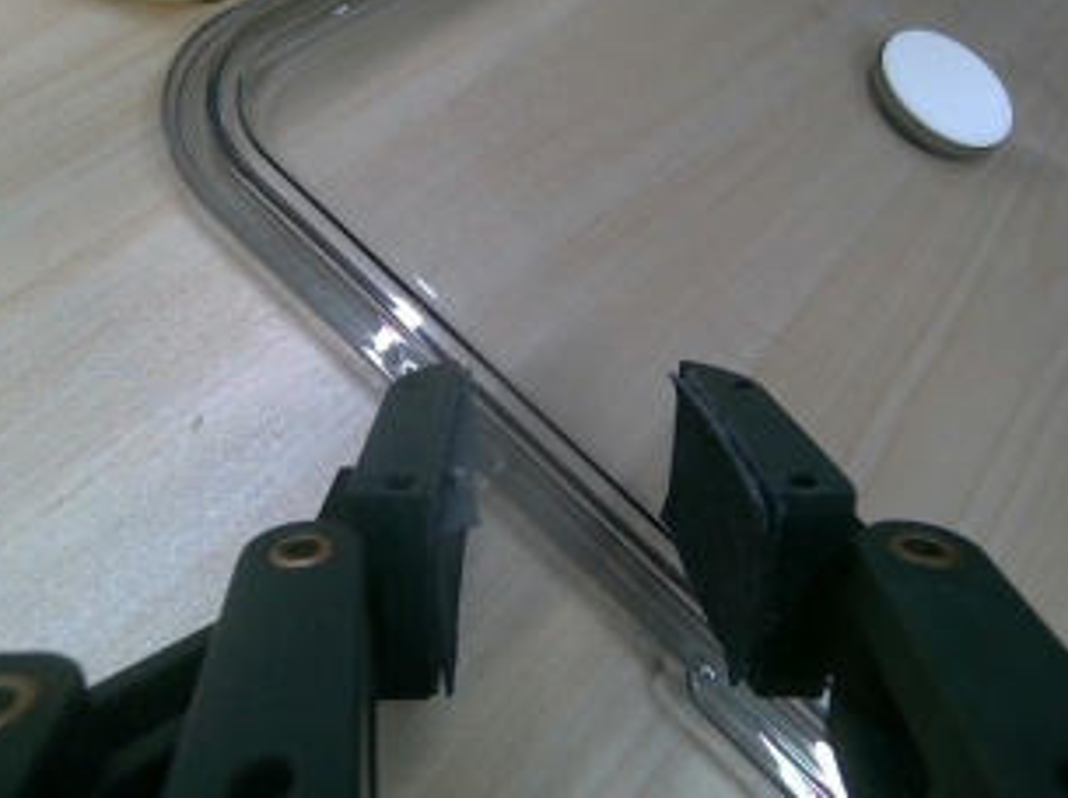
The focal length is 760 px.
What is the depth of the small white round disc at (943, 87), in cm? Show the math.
Physical size: about 3.4 cm
Opposite edges: (892, 43), (1003, 139)
Size in the image = sqrt((1003 - 892)^2 + (139 - 43)^2) = 147 px
Depth = focal length * physical size / size in the image = 760 * 3.4 / 147 = 17.6 cm
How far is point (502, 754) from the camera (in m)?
0.100
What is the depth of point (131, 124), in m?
0.123
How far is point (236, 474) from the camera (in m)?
0.105
